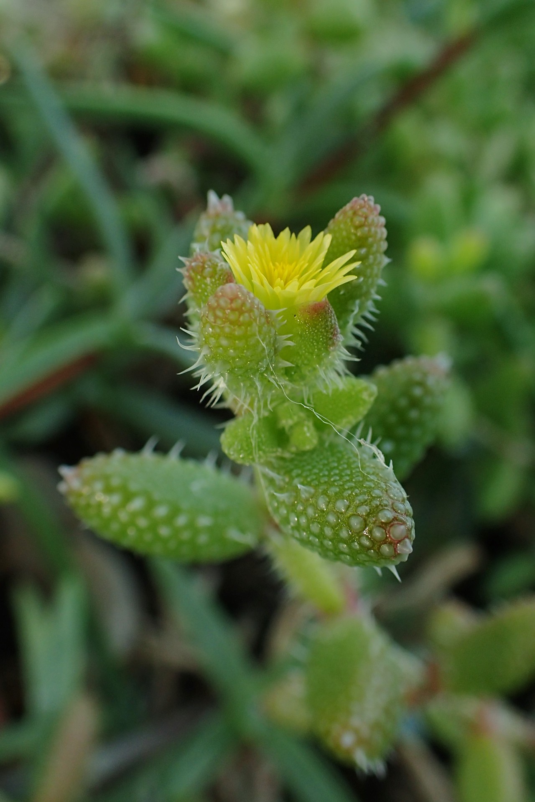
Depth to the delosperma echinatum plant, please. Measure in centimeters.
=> 10.4 centimetres
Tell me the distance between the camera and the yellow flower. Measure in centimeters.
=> 9.1 centimetres
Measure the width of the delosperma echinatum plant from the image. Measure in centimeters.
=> 3.5 centimetres
